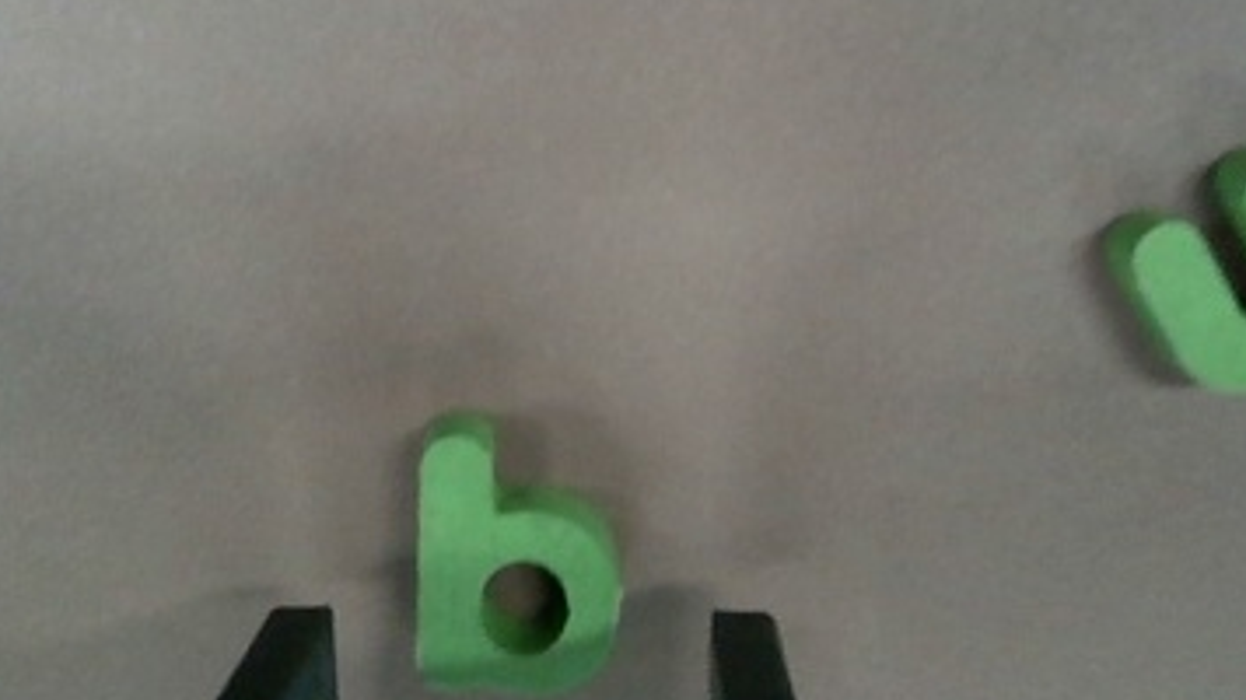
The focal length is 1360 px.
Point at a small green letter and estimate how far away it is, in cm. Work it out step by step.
Location: (488, 530)
Edges: (418, 553), (617, 553)
Size in pixels = 617 - 418 = 199 px
Actual size ~ 2.3 cm
Depth = focal length * actual size / size in pixels = 1360 * 2.3 / 199 = 15.7 cm
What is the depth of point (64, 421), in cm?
16.0
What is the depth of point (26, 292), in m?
0.156
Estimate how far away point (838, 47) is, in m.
0.152
